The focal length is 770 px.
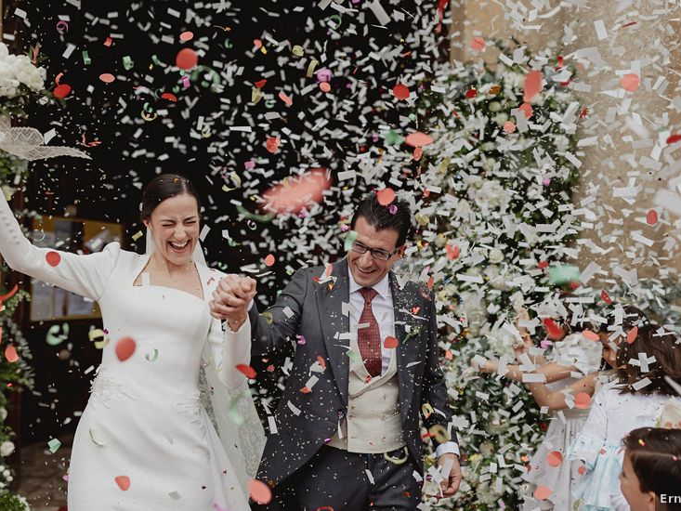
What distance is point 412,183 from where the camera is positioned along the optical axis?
4.94m

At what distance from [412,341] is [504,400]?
183 cm

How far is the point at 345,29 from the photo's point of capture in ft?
20.4

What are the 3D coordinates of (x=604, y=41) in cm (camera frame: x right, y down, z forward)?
(175, -142, 506)

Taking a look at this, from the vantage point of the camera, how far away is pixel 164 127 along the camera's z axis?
7.78m

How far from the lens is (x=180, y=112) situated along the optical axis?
7.74m

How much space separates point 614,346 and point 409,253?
164 centimetres

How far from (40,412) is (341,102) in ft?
15.3

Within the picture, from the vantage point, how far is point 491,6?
202 inches

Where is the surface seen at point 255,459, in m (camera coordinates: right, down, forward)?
(-0.36, 0.86, 3.24)

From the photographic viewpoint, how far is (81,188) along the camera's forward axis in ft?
24.6

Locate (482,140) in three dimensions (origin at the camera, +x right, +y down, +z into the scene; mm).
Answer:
(888, -717, 4778)

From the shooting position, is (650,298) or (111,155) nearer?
(650,298)

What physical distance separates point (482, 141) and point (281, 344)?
2393mm

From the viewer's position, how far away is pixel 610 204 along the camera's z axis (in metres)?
5.08

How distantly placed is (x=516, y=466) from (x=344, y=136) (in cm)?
241

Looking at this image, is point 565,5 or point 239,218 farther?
point 239,218

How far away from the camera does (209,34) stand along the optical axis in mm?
7151

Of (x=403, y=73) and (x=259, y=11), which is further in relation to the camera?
(x=259, y=11)

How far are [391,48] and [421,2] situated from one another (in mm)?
476

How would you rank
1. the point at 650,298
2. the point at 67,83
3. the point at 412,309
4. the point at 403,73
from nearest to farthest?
the point at 412,309, the point at 650,298, the point at 403,73, the point at 67,83

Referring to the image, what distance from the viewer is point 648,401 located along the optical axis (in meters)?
3.29

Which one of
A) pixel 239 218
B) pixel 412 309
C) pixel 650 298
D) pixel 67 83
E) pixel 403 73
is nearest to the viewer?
pixel 412 309
